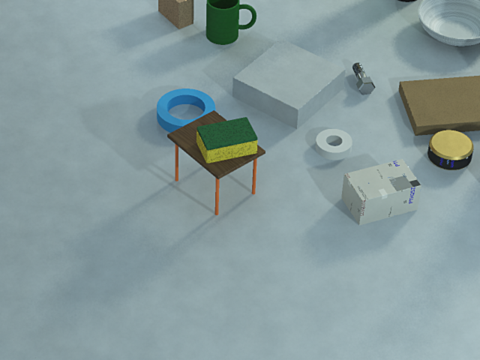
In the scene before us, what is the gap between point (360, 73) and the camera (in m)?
2.899

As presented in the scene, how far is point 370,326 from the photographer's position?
2.434 metres

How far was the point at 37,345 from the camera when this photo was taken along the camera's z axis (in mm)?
2382

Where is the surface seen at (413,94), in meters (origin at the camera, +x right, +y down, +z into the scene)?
(0.347, -0.172, 2.856)

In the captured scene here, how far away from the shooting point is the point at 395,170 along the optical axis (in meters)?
2.632

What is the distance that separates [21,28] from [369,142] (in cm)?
79.0

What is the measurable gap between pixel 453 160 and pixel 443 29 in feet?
1.467

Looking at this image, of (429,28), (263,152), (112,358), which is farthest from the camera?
(429,28)

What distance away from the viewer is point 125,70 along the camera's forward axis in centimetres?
292.4

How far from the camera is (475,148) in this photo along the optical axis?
2778 mm

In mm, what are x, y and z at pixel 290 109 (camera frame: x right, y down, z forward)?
(99, -138, 2782)

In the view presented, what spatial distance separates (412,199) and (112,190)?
0.556m

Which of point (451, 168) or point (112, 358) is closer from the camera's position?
point (112, 358)

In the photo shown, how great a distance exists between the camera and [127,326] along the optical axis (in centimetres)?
241.8

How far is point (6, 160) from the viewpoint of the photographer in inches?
106.79

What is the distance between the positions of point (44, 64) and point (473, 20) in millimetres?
920

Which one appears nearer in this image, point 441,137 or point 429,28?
point 441,137
